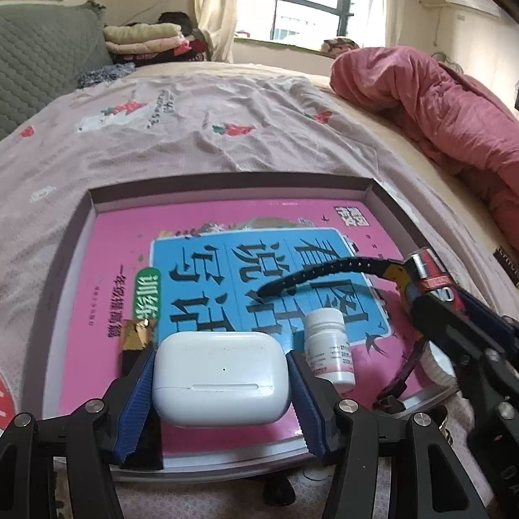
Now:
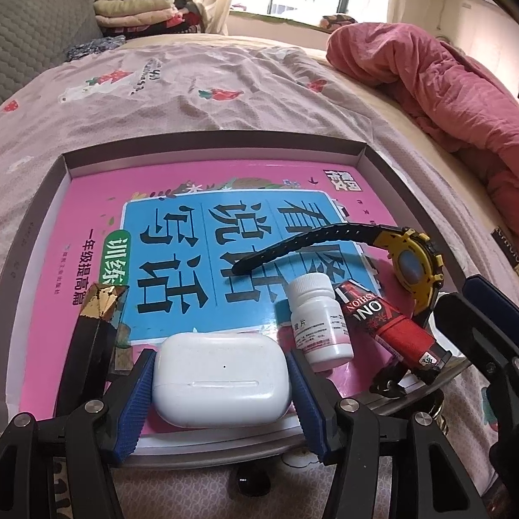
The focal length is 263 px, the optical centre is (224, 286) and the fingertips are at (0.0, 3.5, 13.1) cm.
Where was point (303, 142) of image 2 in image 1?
[316, 181]
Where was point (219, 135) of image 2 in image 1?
[238, 176]
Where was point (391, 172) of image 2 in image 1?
[396, 205]
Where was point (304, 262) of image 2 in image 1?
[320, 297]
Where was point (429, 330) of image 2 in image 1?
[430, 353]
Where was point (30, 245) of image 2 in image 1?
[62, 278]
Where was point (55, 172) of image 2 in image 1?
[82, 207]
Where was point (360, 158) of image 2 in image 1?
[367, 193]
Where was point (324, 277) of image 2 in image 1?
[336, 312]
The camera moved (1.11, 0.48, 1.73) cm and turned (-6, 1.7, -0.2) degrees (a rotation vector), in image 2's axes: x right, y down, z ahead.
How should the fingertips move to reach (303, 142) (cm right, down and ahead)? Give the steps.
Match in image 1: (316, 181)
Lens distortion: too large to triangulate
Depth by eye ≈ 21.6 cm
Right of the camera ≈ 7.6 cm
Down from the camera ≈ -13.8 cm
From the fingertips = (right, down, depth) - fingertips = (7.6, -13.8, 21.6) - (0.0, 3.5, 13.1) = (7.6, -17.3, 8.5) cm
Would closing now pinch that exact spot? no
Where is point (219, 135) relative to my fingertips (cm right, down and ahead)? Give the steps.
Match in image 1: (238, 176)
Lens distortion: too large to triangulate
Depth by eye ≈ 20.2 cm
Right of the camera ≈ -0.4 cm
Down from the camera ≈ -13.2 cm
From the fingertips = (right, down, depth) - fingertips = (-0.4, -13.2, 20.2) - (0.0, 3.5, 13.1) = (-0.4, -16.7, 7.1) cm
Would closing now pinch that exact spot? no
